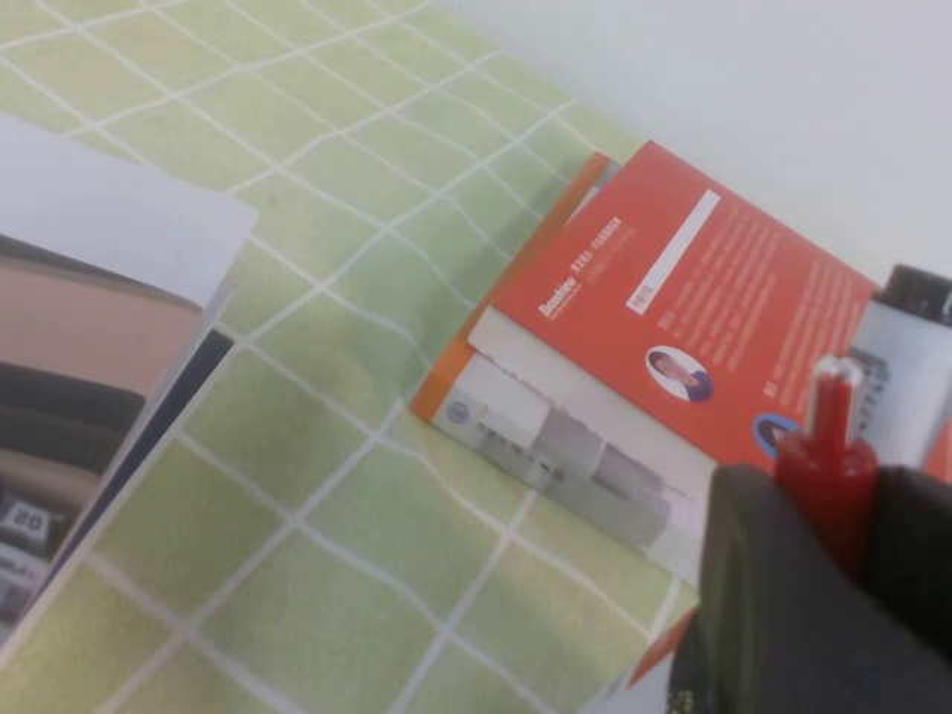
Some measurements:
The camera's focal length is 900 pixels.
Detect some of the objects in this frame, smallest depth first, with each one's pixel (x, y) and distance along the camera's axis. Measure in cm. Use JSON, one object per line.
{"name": "white and brown book", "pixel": [113, 271], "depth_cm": 21.9}
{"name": "orange and white book", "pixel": [481, 405], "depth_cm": 26.4}
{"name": "red book", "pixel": [673, 317], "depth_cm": 29.9}

